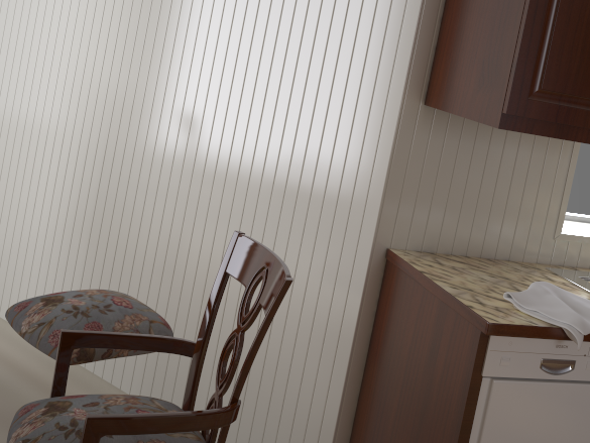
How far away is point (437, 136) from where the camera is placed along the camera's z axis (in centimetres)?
266

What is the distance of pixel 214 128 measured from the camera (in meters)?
3.08

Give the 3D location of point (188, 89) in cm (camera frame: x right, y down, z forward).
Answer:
(-38, -47, 315)

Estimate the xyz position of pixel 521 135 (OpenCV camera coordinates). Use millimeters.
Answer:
(710, -264, 2743)

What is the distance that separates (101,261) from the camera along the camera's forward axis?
347cm

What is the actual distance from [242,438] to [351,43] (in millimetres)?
1330

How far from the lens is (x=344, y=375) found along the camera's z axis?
2.77m

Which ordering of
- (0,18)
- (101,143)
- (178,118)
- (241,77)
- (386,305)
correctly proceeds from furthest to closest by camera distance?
(0,18), (101,143), (178,118), (241,77), (386,305)

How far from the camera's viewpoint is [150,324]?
2434 mm

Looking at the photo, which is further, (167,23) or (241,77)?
(167,23)

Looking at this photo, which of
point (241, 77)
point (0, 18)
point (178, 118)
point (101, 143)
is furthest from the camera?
point (0, 18)

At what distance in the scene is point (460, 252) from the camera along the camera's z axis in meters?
2.78

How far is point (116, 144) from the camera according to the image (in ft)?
11.2

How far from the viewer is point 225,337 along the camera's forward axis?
3.08 meters

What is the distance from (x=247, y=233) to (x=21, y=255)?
1.24m

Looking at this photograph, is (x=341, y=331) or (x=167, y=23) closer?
(x=341, y=331)

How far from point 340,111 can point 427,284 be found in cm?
62

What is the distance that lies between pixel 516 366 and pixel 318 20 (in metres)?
1.22

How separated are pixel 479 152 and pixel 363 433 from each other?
90 cm

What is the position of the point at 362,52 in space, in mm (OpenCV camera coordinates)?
(204, -509, 2667)

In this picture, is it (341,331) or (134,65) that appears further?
(134,65)

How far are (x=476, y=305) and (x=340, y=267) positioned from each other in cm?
60

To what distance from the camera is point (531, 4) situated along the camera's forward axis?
213cm
